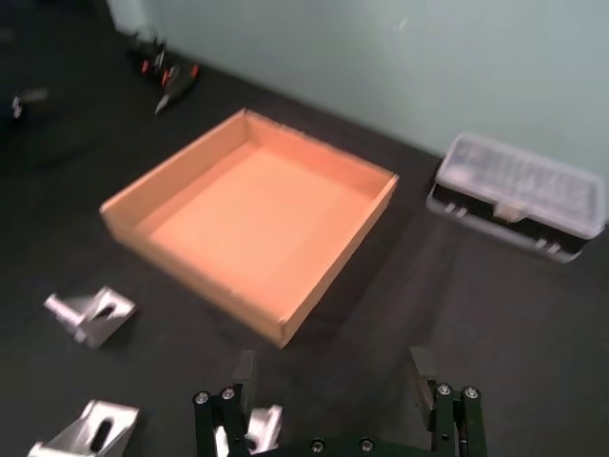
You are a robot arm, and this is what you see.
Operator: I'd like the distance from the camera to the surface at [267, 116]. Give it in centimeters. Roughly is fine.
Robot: 51
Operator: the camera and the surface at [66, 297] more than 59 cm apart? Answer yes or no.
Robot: no
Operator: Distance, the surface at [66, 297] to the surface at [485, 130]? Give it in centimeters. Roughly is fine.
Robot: 71
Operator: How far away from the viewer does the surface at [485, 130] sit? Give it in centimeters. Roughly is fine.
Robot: 70
